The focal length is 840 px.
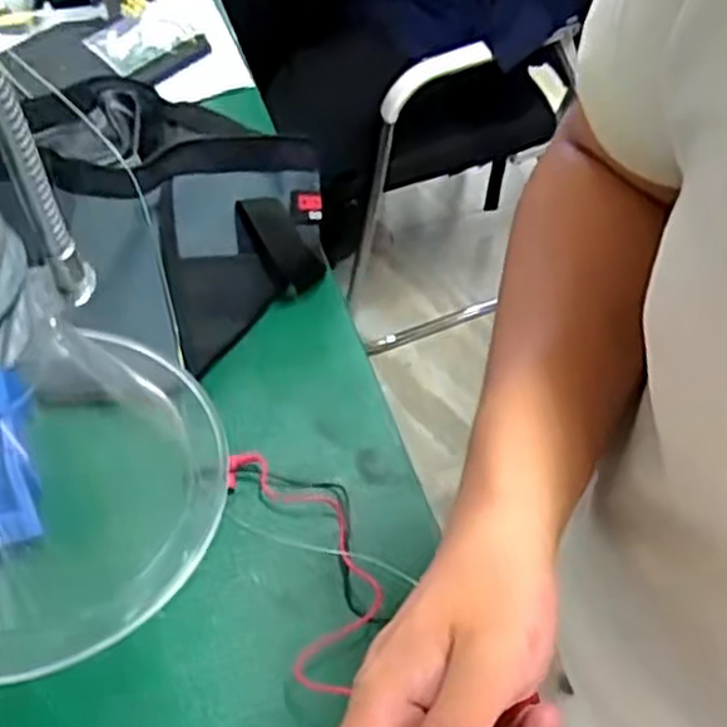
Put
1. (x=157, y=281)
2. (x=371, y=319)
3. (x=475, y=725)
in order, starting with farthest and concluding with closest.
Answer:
(x=371, y=319) → (x=157, y=281) → (x=475, y=725)

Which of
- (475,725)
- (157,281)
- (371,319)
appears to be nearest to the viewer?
(475,725)

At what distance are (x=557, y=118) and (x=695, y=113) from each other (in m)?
1.360

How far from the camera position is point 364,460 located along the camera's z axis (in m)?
0.781

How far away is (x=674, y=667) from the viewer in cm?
33.7

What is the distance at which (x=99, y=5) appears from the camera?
3.615 feet

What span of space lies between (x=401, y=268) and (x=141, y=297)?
1083 mm

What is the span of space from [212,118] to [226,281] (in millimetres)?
235

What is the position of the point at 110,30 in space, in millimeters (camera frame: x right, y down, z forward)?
(-301, -377, 1096)

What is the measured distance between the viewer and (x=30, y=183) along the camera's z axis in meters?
0.339

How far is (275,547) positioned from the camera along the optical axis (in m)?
0.716

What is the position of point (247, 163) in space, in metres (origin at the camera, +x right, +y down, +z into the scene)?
(-0.111, -0.178, 0.850)

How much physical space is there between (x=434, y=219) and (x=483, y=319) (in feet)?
1.310

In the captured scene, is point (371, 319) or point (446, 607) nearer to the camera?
point (446, 607)

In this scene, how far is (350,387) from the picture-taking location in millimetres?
817

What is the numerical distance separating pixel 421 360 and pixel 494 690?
4.966ft

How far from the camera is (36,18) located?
1097 millimetres

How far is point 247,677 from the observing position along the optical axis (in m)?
0.639

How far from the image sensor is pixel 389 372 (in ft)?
5.764

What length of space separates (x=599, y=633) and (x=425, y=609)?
5.37 inches

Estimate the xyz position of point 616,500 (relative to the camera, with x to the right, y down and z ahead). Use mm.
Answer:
(114, 64, 373)

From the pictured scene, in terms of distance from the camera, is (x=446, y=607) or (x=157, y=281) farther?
(x=157, y=281)
